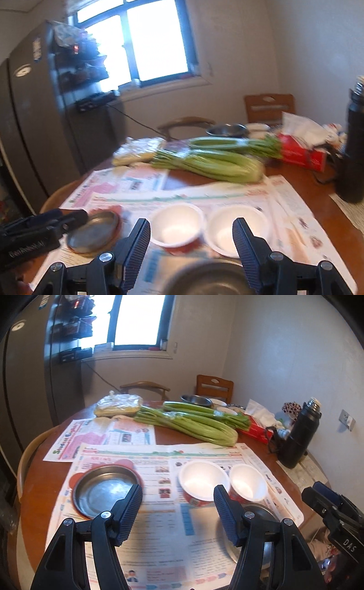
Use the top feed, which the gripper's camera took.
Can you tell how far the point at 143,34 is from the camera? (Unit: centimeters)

approximately 139.1 centimeters

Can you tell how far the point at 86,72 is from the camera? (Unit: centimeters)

approximately 99.4 centimeters

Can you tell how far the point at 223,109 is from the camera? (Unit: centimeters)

approximately 148.5 centimeters

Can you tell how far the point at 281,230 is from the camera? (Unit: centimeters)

approximately 27.4 centimeters

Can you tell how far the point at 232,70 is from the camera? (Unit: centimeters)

approximately 137.1 centimeters

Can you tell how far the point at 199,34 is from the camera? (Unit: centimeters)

approximately 128.6 centimeters

